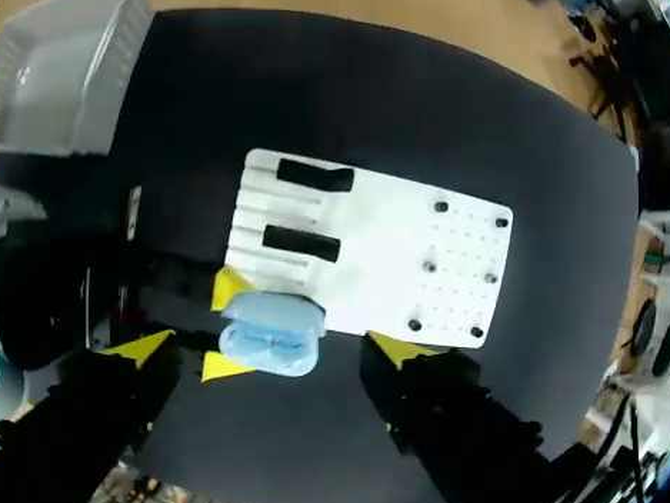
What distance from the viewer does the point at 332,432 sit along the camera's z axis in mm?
313

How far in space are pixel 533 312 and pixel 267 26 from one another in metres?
0.470

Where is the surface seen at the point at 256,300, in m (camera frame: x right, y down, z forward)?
(-0.035, 0.023, 0.134)

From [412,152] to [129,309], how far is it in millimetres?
285

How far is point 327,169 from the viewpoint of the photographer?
0.932ft

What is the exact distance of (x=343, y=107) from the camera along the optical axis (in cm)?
28.6

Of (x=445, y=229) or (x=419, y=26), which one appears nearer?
(x=445, y=229)

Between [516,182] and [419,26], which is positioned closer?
[516,182]

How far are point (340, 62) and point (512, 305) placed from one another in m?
0.338

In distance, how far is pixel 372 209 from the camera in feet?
0.949

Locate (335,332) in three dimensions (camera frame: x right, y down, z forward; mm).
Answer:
(2, 82, 301)

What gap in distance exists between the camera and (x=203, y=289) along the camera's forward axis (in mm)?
145

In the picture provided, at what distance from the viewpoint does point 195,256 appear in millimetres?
286

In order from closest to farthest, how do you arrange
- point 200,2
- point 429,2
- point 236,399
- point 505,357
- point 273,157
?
point 273,157 < point 236,399 < point 505,357 < point 200,2 < point 429,2

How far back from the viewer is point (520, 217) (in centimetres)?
30.9

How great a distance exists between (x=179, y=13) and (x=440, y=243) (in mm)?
421

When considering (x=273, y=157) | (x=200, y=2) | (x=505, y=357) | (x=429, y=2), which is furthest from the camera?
(x=429, y=2)

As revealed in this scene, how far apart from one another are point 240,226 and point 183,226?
0.210 feet

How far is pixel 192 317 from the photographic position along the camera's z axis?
289mm

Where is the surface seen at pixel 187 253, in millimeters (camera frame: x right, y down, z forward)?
(-150, 4, 285)

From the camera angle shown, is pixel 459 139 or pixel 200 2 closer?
pixel 459 139

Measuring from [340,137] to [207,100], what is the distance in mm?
148

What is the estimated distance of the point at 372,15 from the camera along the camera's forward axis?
1.013 metres
